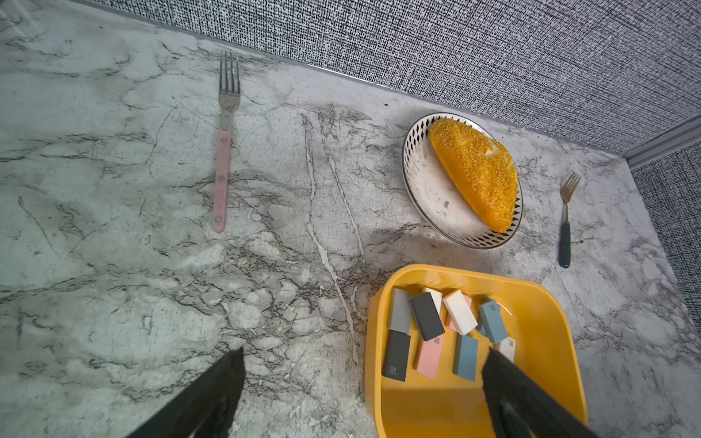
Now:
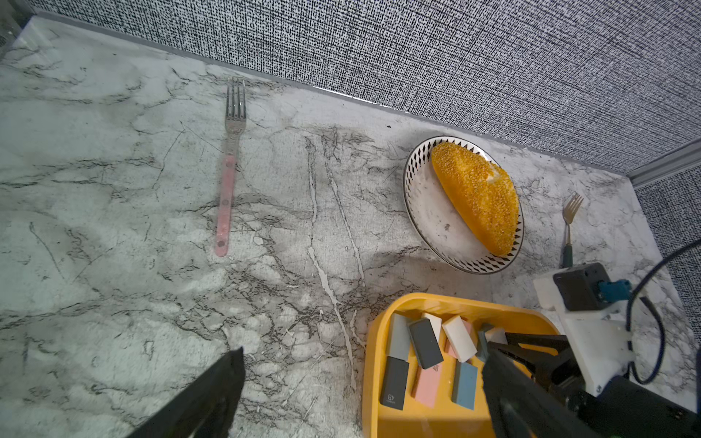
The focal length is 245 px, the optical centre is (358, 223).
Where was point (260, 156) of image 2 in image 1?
[255, 132]
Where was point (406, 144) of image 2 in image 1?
[403, 122]
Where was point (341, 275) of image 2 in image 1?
[341, 251]
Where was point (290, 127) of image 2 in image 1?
[286, 104]
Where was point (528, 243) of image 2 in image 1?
[527, 221]
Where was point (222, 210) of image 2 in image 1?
[218, 186]
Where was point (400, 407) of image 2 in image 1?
[402, 379]
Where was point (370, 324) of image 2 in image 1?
[370, 299]
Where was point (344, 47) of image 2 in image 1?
[339, 22]
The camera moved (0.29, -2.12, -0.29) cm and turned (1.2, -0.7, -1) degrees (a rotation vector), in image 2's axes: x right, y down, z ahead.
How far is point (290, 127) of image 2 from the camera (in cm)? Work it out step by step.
Same point in image 1: (286, 104)
Lens distortion: small, but non-square pixels can throw off triangulation
Depth ~ 33.8 cm
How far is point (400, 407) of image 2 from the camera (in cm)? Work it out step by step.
Same point in image 1: (402, 379)
Lens distortion: small, but non-square pixels can throw off triangulation
Depth ~ 25.5 cm
